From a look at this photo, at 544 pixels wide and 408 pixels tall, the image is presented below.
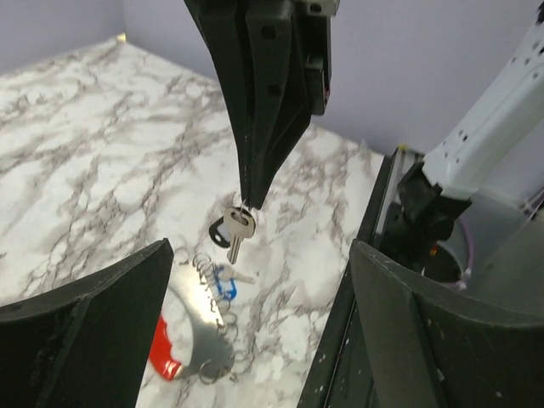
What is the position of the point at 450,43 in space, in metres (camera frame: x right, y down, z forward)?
(0.321, -0.299, 0.599)

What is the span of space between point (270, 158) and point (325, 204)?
36.1 centimetres

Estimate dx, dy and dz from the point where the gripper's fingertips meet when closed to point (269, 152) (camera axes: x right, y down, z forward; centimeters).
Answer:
(0.3, -5.5, 6.8)

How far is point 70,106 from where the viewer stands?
1.954 ft

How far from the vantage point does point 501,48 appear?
0.575 metres

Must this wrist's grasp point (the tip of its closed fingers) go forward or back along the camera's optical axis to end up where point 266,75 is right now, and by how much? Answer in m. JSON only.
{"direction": "forward", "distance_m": 0.031}

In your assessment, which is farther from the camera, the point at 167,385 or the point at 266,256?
the point at 266,256

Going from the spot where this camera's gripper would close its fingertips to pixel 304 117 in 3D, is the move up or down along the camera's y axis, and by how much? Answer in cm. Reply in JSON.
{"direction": "up", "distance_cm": 8.3}

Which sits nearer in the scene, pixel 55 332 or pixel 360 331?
pixel 55 332

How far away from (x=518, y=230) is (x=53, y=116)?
88.2cm

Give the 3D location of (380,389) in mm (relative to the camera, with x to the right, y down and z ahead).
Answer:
(35, 61, 110)

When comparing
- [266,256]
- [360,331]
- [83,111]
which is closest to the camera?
[360,331]

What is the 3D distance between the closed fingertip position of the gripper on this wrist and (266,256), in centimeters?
32.4

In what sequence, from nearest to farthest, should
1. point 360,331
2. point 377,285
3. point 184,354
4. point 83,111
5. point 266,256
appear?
point 377,285, point 184,354, point 360,331, point 266,256, point 83,111

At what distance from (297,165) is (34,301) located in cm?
56.6

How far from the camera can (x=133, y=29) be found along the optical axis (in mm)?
837

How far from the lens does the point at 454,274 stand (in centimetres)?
52.8

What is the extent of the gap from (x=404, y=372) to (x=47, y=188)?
519 mm

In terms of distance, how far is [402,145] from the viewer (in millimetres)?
753

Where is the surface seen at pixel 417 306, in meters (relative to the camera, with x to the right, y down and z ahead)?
(0.036, 0.025, 0.083)

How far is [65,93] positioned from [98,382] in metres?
0.685

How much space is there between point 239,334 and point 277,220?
0.629ft

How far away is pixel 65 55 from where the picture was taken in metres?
0.708

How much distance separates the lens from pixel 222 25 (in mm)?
165

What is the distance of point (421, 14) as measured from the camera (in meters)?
0.590

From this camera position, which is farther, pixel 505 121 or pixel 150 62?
pixel 150 62

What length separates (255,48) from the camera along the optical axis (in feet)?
0.557
